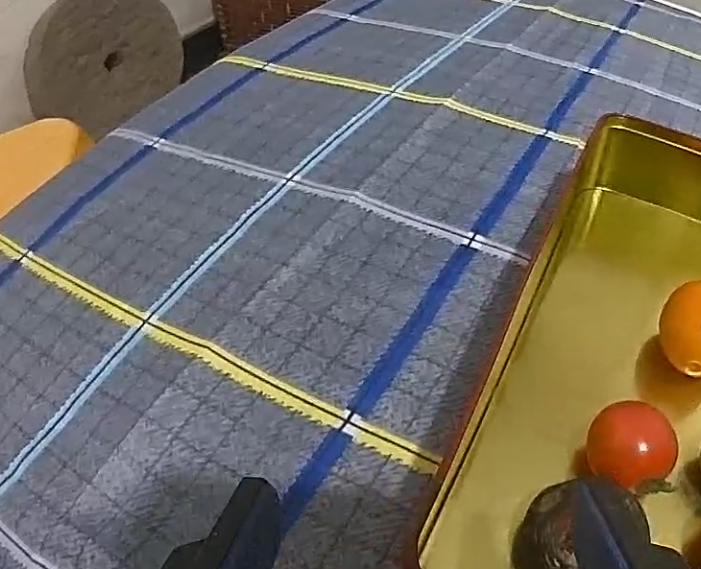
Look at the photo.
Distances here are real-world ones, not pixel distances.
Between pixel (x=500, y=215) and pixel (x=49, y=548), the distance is 10 inches.
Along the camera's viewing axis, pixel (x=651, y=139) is 10 inches out.
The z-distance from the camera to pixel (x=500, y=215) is 11 inches.
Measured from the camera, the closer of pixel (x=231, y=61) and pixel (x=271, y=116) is pixel (x=271, y=116).
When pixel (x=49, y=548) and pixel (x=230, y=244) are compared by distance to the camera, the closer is pixel (x=49, y=548).
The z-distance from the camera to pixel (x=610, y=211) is 11 inches.
